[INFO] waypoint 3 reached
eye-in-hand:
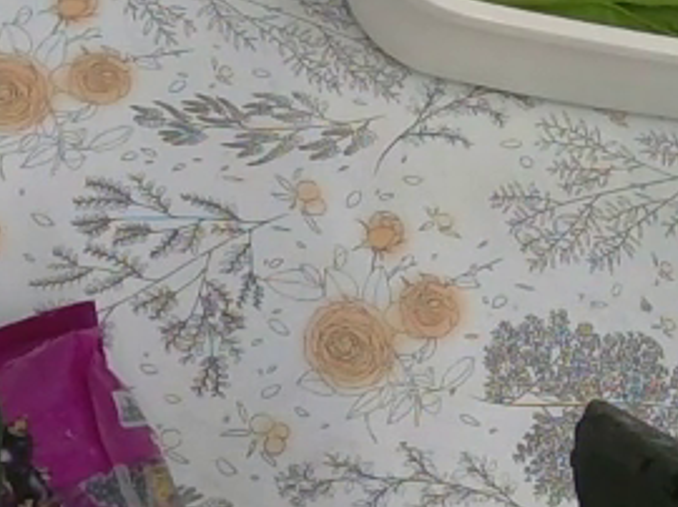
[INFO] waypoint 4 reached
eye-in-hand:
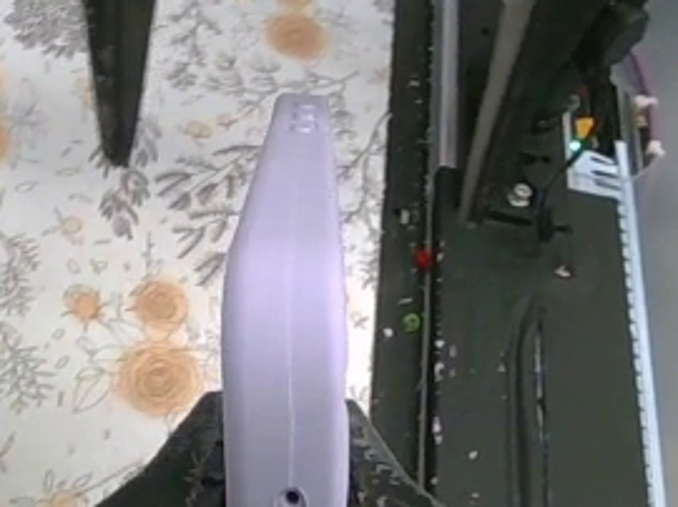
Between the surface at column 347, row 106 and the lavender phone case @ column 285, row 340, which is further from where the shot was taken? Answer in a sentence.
Between the lavender phone case @ column 285, row 340 and the surface at column 347, row 106, the object deeper in the scene is the surface at column 347, row 106.
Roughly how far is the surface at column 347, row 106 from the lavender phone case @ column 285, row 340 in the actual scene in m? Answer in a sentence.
Going straight from the surface at column 347, row 106 to the lavender phone case @ column 285, row 340 covers 0.53 m.
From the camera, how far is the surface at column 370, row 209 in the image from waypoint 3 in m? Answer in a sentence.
The distance between the lens and the surface at column 370, row 209 in the image from waypoint 3 is 0.44 m.
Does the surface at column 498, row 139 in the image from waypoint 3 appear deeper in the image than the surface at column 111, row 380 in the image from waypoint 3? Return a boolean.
true
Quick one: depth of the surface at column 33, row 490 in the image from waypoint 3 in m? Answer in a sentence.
Measured from the camera, the surface at column 33, row 490 in the image from waypoint 3 is 0.28 m away.
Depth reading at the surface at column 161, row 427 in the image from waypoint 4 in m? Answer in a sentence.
The camera sees the surface at column 161, row 427 in the image from waypoint 4 at a depth of 0.46 m.
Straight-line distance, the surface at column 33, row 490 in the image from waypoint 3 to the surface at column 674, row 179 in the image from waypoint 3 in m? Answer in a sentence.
A string stretched from the surface at column 33, row 490 in the image from waypoint 3 to the surface at column 674, row 179 in the image from waypoint 3 would measure 0.35 m.
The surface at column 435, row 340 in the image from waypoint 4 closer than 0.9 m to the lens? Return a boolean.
true
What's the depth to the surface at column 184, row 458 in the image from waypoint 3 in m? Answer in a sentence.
The image puts the surface at column 184, row 458 in the image from waypoint 3 at a depth of 0.38 m.
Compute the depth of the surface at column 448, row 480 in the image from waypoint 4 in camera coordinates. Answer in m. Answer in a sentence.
In camera coordinates, the surface at column 448, row 480 in the image from waypoint 4 has a depth of 0.49 m.
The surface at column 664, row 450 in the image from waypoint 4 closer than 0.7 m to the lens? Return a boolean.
true
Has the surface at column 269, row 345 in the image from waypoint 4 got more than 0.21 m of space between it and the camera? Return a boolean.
false
